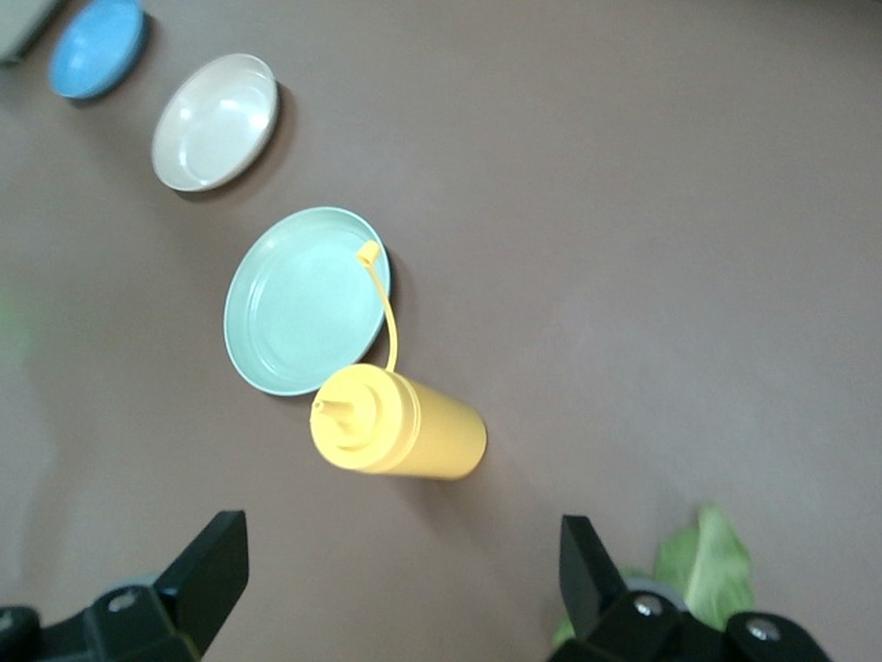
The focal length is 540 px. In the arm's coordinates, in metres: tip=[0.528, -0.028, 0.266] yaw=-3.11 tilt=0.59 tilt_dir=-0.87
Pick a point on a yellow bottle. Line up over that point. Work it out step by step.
Yellow bottle: at (378, 421)
Going straight down, the gripper lands at: (567, 519)
Gap right in the image ≈ -0.068 m
Gap up in the image ≈ 0.054 m
Image right, in the arm's axes = (cos(yaw), sin(yaw)) = (cos(-3.11), sin(-3.11)) = (-1.000, -0.032)
Image up, in the arm's axes = (-sin(yaw), cos(yaw)) = (0.032, -1.000)
Move = gap right × image right + gap up × image up = -0.068 × (-1.000, -0.032) + 0.054 × (0.032, -1.000) = (0.070, -0.052) m
Goal = tip + move = (0.528, -0.028) + (0.070, -0.052) = (0.598, -0.080) m
Length of the move = √(0.070² + (-0.052)²) = 0.087 m
Lined up already (within 0.02 m)? 0.087 ≥ 0.02, so no
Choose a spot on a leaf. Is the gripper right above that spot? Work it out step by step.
Leaf: at (703, 559)
Going straight down, the gripper lands at: (567, 519)
Gap right in the image ≈ 0.089 m
Gap up in the image ≈ -0.026 m
Image right, in the arm's axes = (cos(yaw), sin(yaw)) = (cos(-3.11), sin(-3.11)) = (-1.000, -0.032)
Image up, in the arm's axes = (-sin(yaw), cos(yaw)) = (0.032, -1.000)
Move = gap right × image right + gap up × image up = 0.089 × (-1.000, -0.032) + (-0.026) × (0.032, -1.000) = (-0.090, 0.023) m
Goal = tip + move = (0.528, -0.028) + (-0.090, 0.023) = (0.438, -0.005) m
Length of the move = √((-0.090)² + 0.023²) = 0.093 m
Lined up (within 0.02 m)? 0.093 ≥ 0.02, so no
